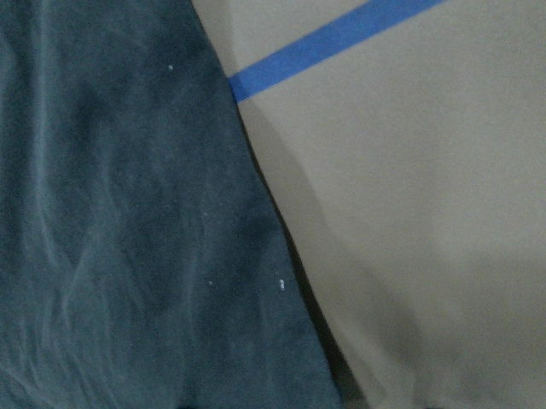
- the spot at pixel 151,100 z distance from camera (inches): 6.5
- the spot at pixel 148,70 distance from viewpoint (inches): 6.3
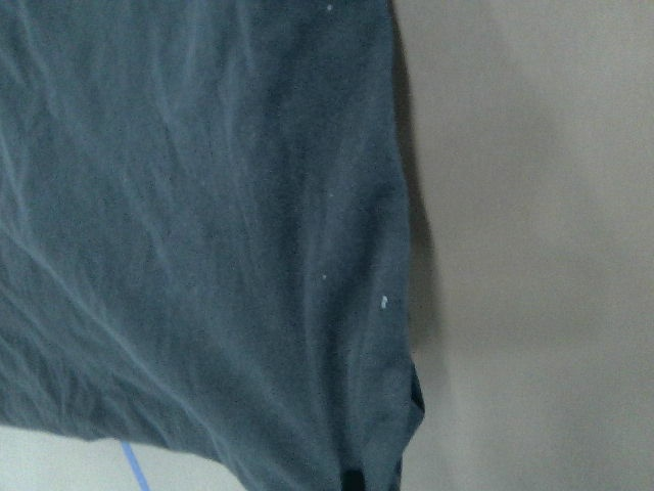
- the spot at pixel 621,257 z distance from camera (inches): 5.8
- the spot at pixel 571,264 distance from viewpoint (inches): 6.1
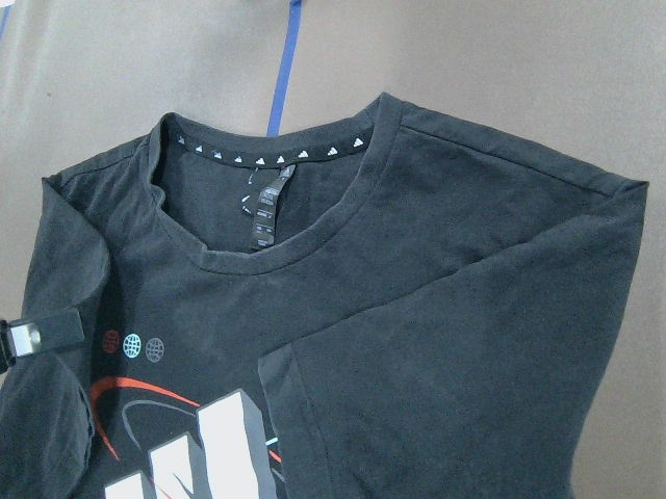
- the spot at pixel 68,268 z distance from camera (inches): 15.9
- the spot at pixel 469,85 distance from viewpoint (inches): 11.5
